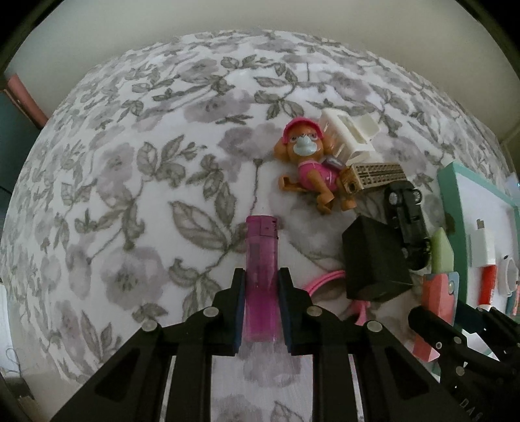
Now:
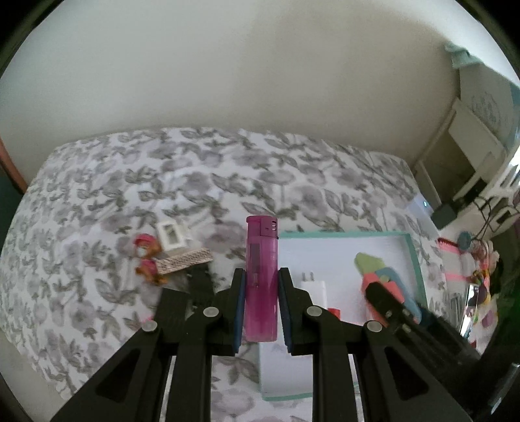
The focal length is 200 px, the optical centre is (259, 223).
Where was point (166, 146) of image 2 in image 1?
[280, 43]
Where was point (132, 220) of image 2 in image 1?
[253, 108]
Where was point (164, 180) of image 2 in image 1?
[295, 70]
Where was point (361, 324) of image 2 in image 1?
[495, 286]
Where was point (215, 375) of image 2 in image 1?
hidden
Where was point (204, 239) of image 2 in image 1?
[383, 151]
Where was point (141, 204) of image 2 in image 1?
[265, 89]
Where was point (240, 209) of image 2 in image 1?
[409, 128]
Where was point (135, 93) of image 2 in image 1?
out of view
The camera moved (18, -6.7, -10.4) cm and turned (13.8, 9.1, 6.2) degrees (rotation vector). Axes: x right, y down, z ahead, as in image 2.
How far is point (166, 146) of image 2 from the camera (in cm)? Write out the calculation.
Same point in image 1: (280, 43)
Lens distortion: too large to triangulate
Estimated depth ≈ 41.2 cm
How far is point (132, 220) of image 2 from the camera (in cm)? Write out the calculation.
Same point in image 1: (253, 108)
Lens distortion: too large to triangulate
Estimated depth ≈ 31.0 cm
